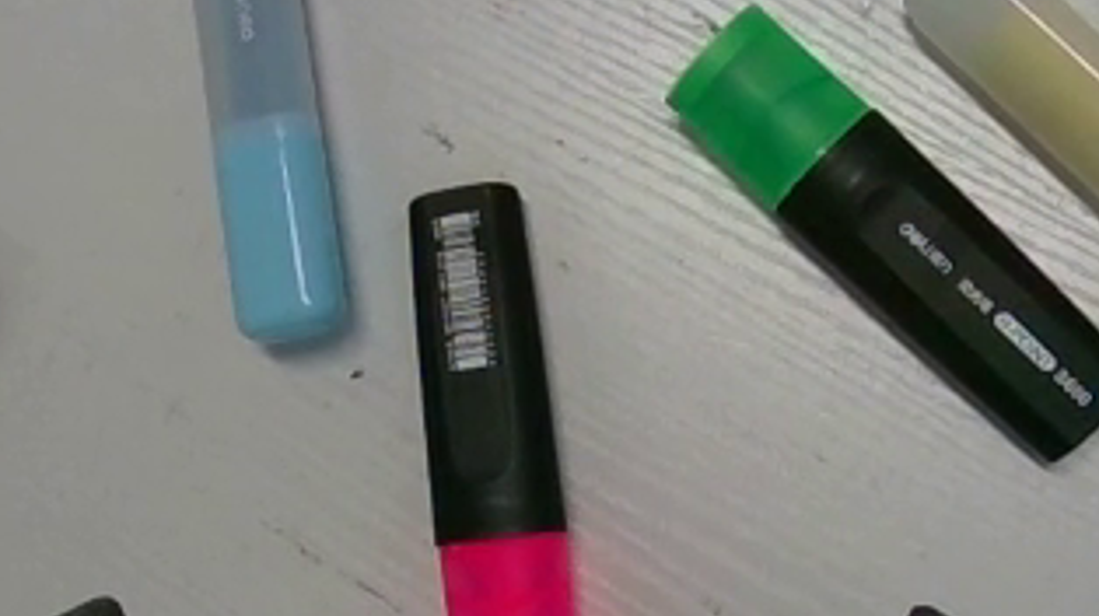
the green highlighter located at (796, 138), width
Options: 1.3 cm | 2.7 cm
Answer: 2.7 cm
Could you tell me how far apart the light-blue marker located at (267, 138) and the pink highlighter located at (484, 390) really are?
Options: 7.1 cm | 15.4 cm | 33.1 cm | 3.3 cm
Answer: 7.1 cm
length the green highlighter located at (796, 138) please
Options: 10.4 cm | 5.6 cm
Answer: 10.4 cm
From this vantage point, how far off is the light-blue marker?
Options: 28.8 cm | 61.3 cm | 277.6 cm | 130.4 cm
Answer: 28.8 cm
